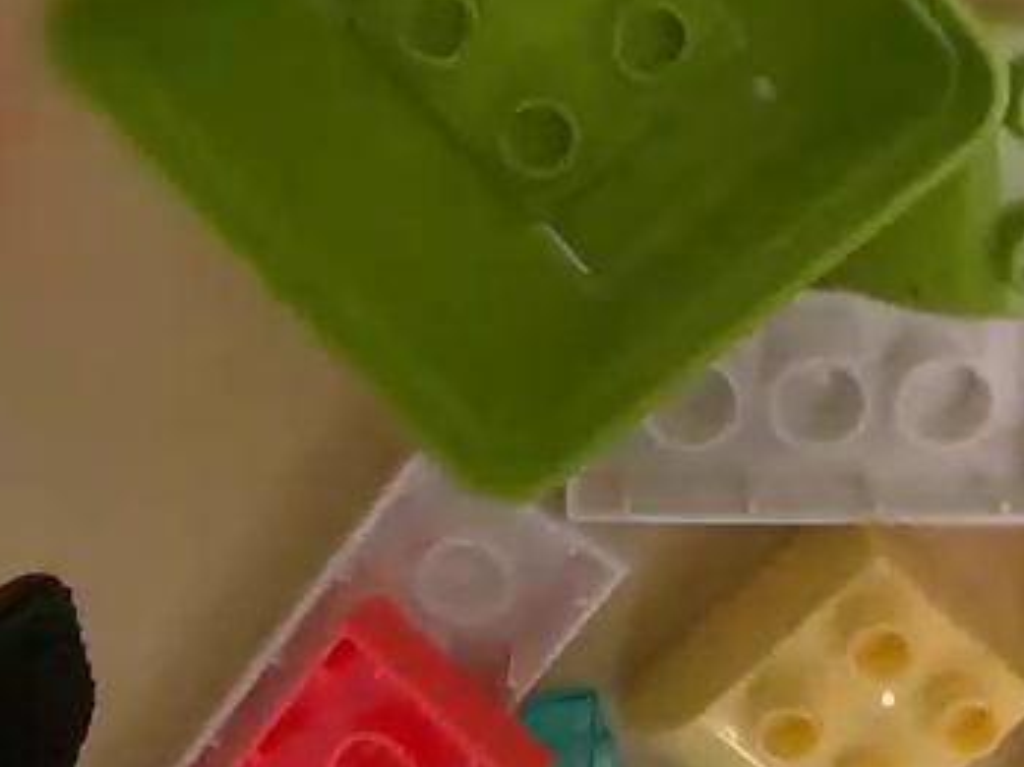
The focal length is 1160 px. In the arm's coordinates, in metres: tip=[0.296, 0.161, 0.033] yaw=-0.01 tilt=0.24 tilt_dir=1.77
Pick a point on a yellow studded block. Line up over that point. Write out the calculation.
Yellow studded block: pixel (824, 700)
Going straight down, the gripper lands at: (660, 412)
Error right in the image: about 0.020 m
Error up in the image: about -0.037 m
Image right, in the arm's axes = (cos(yaw), sin(yaw)) = (cos(-0.01), sin(-0.01)) = (1.000, -0.010)
Image up, in the arm's axes = (-sin(yaw), cos(yaw)) = (0.010, 1.000)
Move = error right * image right + error up * image up = 0.020 * (1.000, -0.010) + (-0.037) * (0.010, 1.000) = (0.020, -0.037) m
Target = tip + move = (0.296, 0.161) + (0.020, -0.037) = (0.316, 0.124) m
Distance to move = sqrt(0.020^2 + (-0.037)^2) = 0.042 m
Lined up before the move (within 0.02 m)? 0.042 >= 0.02, so no
